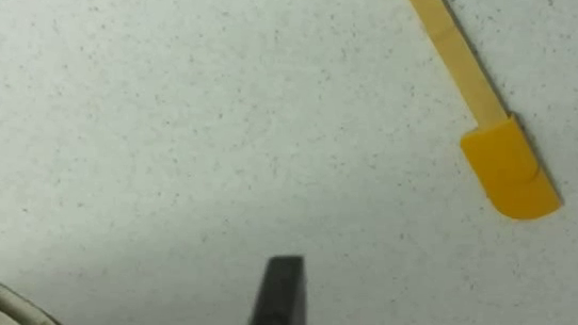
**Tell me the distance between the camera and the yellow blade located at 512,172.
[A] 318 mm
[B] 447 mm**
[B] 447 mm

**Give me the range from the camera to point 284,290.
[A] 242 mm
[B] 139 mm**
[B] 139 mm

**Who's closer to the camera, point 527,20 or point 138,226?
[A] point 527,20
[B] point 138,226**
[A] point 527,20

**Estimate the distance from the camera to point 389,302.
[A] 885 mm
[B] 523 mm**
[B] 523 mm

**I want to know how far point 503,95 is from the camera.
[A] 429 mm
[B] 238 mm**
[A] 429 mm

**camera to point 2,299 distance pls
[A] 221 mm
[B] 589 mm
[C] 361 mm**
[B] 589 mm

**How far from the camera would you say point 203,16 is?
[A] 247 mm
[B] 139 mm
[C] 442 mm
[D] 78 mm**
[C] 442 mm

**Please compute the straight-line distance between point 138,226 and the yellow blade located at 512,172.
[A] 503 mm
[B] 1022 mm
[C] 2079 mm
[D] 247 mm**
[D] 247 mm

